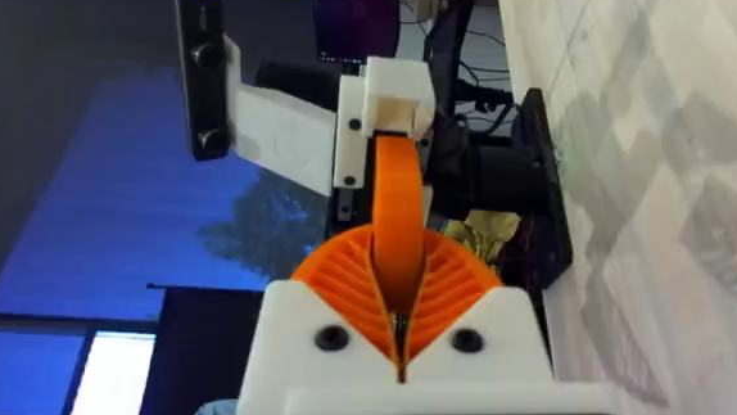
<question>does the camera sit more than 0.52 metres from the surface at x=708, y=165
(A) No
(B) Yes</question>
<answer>(A) No</answer>
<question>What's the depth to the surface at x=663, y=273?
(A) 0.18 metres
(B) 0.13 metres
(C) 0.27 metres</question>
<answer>(C) 0.27 metres</answer>
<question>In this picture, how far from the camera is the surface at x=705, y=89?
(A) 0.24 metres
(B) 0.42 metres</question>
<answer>(A) 0.24 metres</answer>
